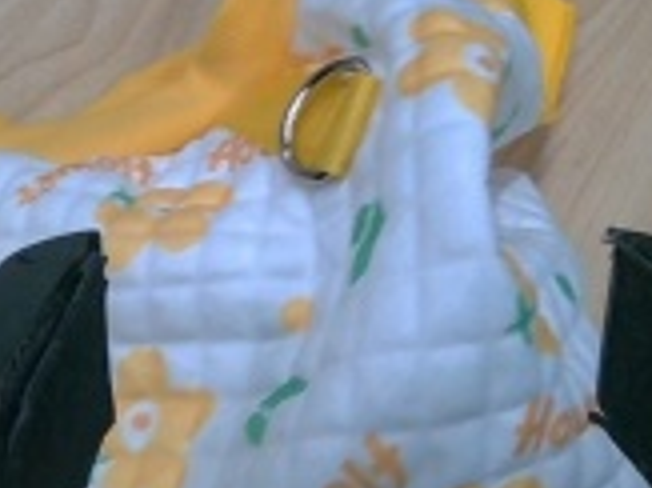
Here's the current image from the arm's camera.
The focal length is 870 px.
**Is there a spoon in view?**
No, there isn't.

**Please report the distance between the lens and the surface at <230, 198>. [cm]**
about 18.7 centimetres

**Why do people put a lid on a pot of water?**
A lid traps heat so the water boils faster.

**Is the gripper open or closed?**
The gripper is open.

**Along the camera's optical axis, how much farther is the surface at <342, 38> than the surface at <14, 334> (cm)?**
about 12.3 centimetres

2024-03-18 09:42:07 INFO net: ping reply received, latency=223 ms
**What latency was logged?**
223 ms

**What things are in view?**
Quilted floral fabric item, metal D-ring, yellow fabric, wood-look surface, black gripper fingers

